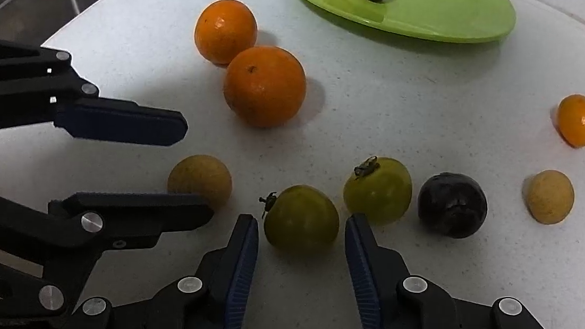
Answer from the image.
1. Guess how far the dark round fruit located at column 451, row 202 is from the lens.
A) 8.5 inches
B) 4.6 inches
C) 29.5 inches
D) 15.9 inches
B
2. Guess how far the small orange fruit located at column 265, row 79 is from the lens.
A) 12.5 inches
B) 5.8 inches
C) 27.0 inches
B
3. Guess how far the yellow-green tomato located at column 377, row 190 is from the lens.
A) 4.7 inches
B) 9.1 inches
A
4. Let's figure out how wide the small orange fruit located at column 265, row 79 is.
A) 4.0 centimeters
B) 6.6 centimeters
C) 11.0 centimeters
A
